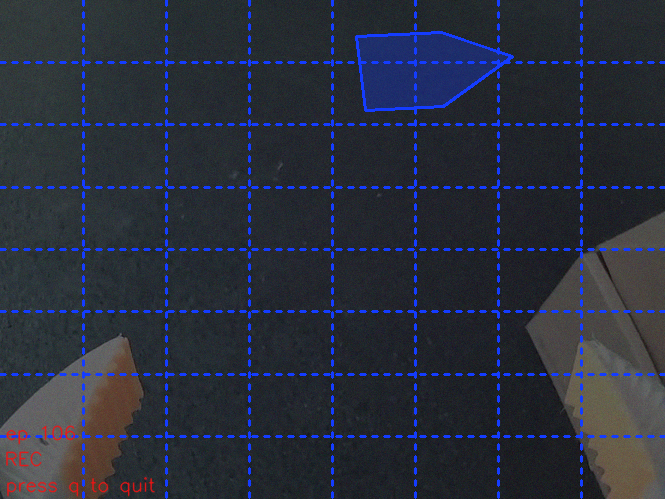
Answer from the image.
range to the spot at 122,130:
32.2 cm
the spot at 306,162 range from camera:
30.7 cm
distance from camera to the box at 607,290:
18.2 cm
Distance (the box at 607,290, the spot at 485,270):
10.1 cm
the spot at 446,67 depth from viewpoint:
33.3 cm
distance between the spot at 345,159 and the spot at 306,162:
2.1 cm
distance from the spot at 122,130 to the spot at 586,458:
32.2 cm
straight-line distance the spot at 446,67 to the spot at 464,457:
22.7 cm
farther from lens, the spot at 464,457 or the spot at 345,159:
the spot at 345,159
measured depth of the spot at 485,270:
28.0 cm
